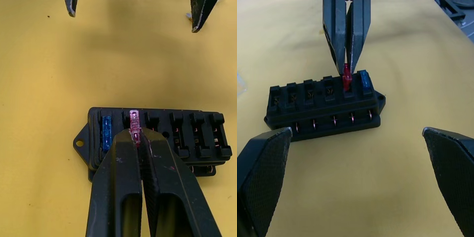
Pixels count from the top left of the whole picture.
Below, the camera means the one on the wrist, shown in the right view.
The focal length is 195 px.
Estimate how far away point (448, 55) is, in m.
0.210
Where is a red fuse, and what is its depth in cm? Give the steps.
Pixel: (346, 81)
Endpoints: (347, 63), (347, 91)
Size in the image = 91 - 63 = 28 px
Actual size ≈ 2.1 cm
Distance = focal length * actual size / size in the image = 195 * 2.1 / 28 = 14.6 cm
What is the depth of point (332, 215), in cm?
12.6
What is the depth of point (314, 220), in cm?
12.4
